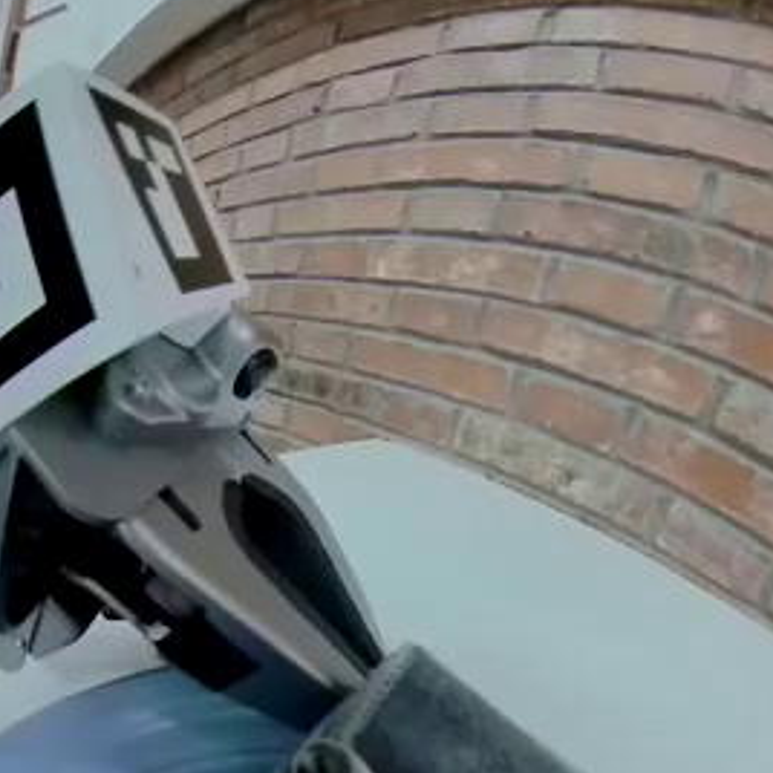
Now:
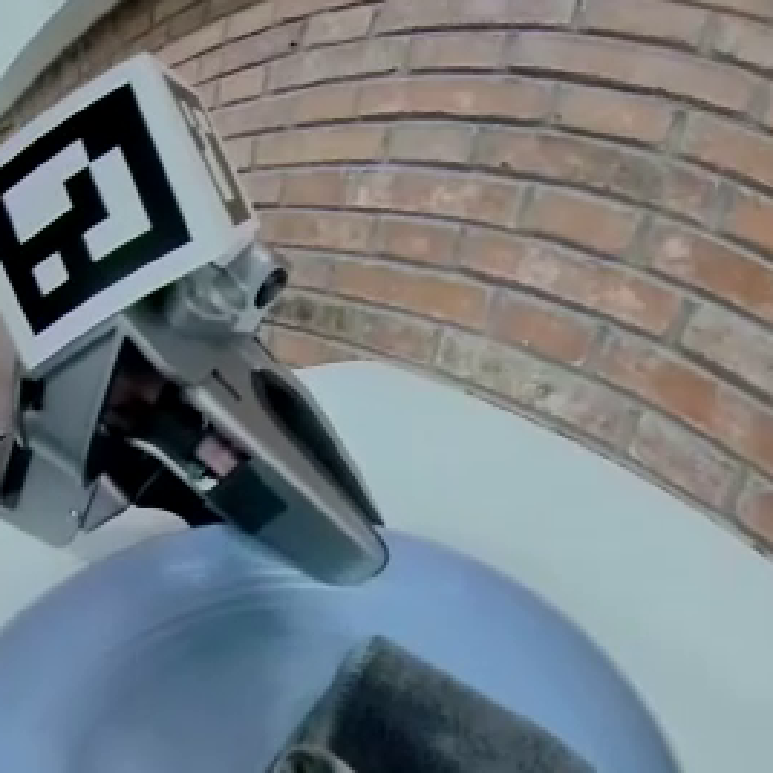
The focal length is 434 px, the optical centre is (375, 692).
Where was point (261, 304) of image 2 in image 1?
[243, 392]
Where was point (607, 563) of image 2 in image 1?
[642, 682]
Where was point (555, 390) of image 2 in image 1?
[579, 476]
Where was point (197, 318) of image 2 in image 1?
[137, 422]
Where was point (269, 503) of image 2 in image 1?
[233, 659]
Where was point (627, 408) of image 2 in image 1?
[657, 495]
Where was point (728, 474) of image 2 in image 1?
[764, 566]
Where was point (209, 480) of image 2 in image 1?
[161, 626]
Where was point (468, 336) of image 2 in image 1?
[489, 416]
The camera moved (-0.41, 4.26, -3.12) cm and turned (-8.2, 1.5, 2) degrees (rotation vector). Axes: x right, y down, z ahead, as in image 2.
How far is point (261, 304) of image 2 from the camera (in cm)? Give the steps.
Match in image 1: (243, 392)
Lens distortion: too large to triangulate
Estimated depth ≈ 12.8 cm
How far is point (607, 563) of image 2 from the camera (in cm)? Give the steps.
Match in image 1: (642, 682)
Lens distortion: too large to triangulate
Estimated depth ≈ 27.6 cm
